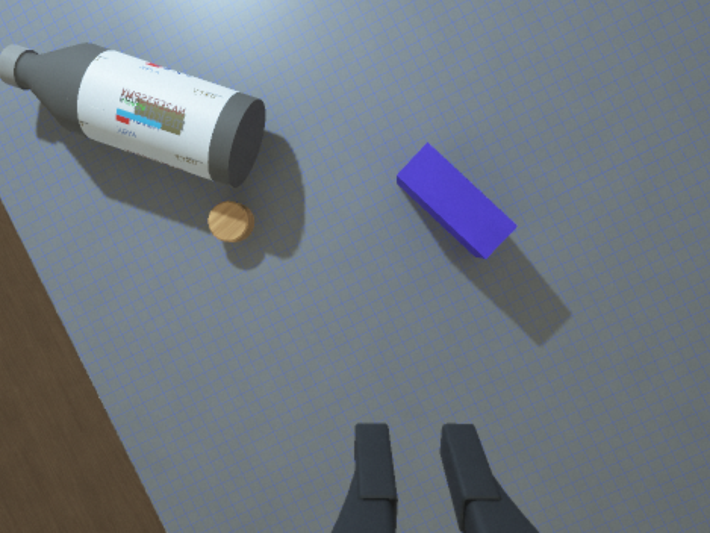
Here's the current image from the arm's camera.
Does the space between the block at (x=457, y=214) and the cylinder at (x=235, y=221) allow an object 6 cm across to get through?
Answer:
Yes.
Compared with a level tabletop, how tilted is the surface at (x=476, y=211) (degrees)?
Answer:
0
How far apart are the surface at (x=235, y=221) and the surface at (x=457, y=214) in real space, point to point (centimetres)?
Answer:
16
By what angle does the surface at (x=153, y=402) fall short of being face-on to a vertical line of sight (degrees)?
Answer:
0
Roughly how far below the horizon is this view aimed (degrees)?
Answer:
85
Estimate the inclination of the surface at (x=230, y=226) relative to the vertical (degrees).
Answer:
90
